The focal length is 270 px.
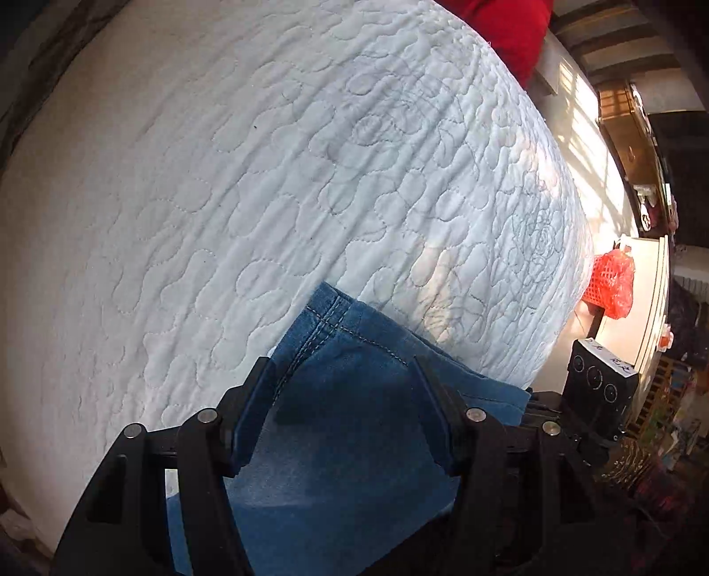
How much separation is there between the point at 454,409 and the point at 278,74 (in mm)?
201

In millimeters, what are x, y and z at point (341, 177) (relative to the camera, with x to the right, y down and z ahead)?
(-1, -68, 153)

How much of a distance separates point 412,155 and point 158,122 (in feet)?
0.552

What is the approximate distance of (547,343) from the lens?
0.236 metres

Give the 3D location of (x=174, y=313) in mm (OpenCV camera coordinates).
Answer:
(-99, 13, 139)

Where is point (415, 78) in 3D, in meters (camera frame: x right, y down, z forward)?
(0.054, -0.158, 0.151)

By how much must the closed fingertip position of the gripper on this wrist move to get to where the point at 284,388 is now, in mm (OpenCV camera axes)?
(-35, 24, 24)

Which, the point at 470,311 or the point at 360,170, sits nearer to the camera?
the point at 360,170

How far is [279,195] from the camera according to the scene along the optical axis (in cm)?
14.6

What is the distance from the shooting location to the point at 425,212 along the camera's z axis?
0.172 m

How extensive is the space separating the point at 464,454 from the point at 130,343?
7.24 inches

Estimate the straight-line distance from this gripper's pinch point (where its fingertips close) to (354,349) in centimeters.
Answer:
3.3

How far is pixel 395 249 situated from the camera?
0.562ft

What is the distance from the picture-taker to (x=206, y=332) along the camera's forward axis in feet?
0.479

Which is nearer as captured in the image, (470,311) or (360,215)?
(360,215)

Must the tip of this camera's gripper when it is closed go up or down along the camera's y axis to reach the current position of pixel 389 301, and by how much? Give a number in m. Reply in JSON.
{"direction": "up", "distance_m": 0.028}

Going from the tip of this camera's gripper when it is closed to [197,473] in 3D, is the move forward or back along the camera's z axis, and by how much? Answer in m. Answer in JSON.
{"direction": "back", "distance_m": 0.080}

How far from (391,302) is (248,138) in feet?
0.446

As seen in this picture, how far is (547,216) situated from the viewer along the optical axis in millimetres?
211

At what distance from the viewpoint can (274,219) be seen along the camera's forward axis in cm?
14.8

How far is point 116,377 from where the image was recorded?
13.0 cm

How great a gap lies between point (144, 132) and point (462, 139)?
22.3 centimetres

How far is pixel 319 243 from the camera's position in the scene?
15.7 centimetres

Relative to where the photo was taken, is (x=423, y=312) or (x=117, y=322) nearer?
(x=117, y=322)

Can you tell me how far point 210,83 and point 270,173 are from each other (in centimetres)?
8.0
